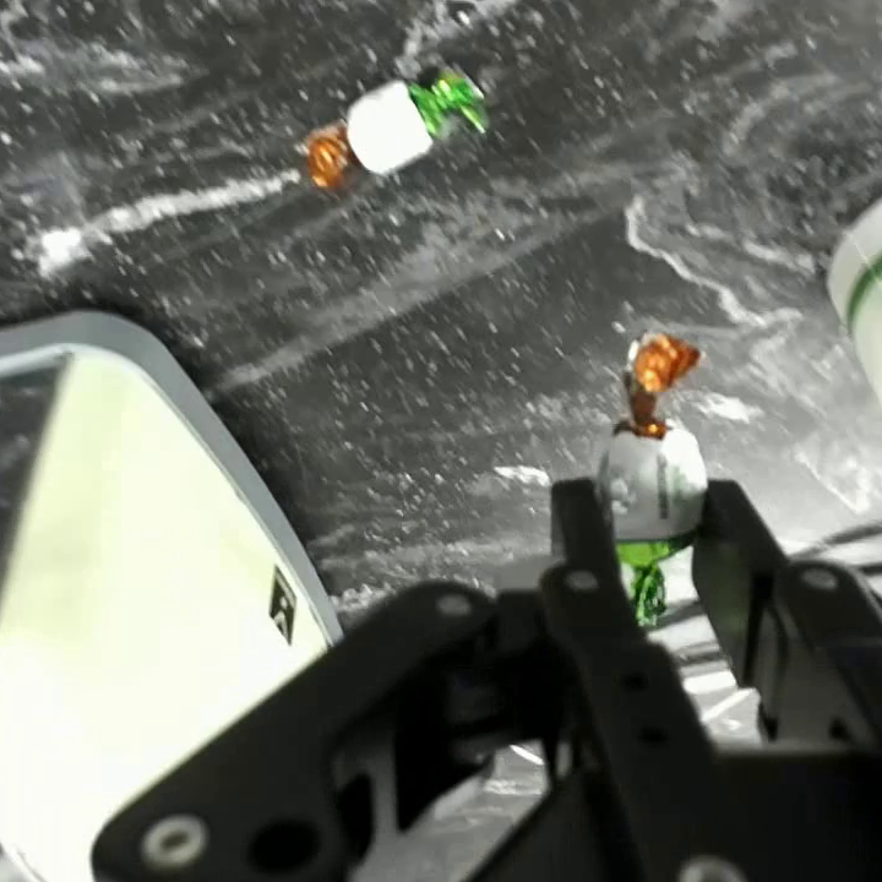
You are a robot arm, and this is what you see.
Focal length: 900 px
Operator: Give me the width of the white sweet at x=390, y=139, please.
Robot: ~0.9 in.
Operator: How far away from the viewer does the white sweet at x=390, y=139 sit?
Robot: ~10.2 in.
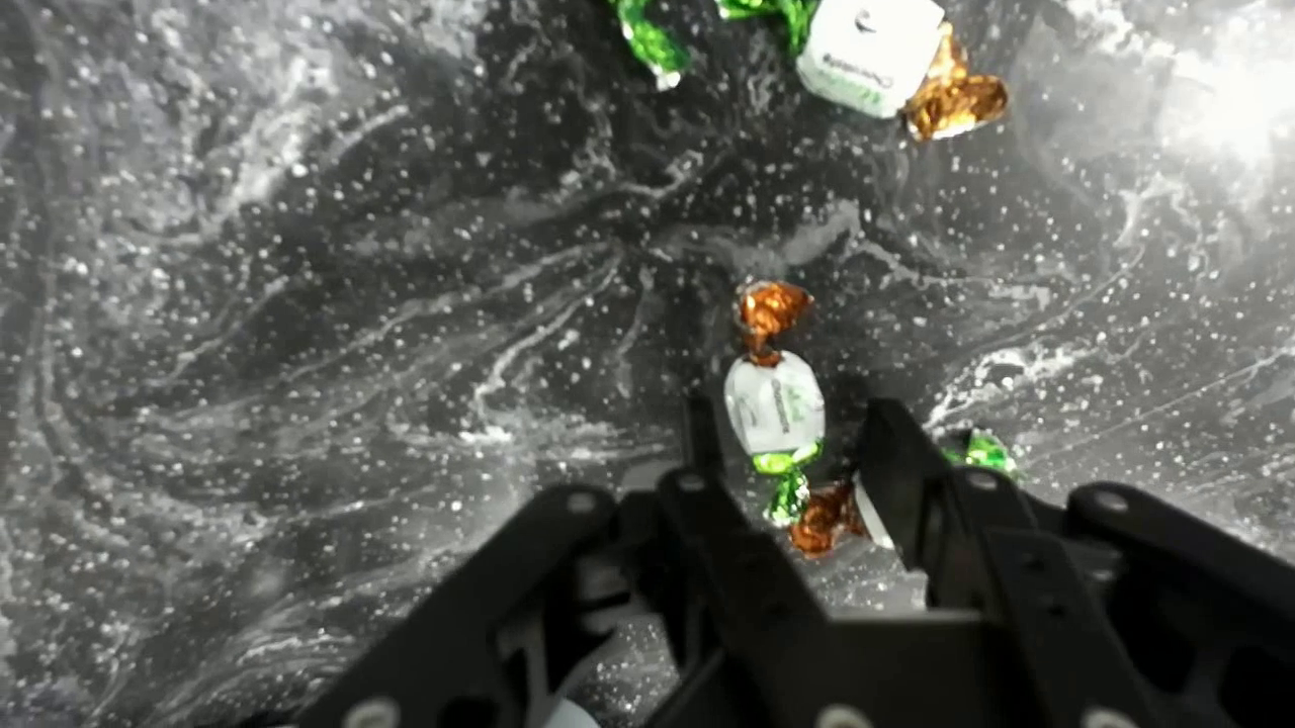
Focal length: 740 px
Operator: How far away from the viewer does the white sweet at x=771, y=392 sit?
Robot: ~6.5 in.
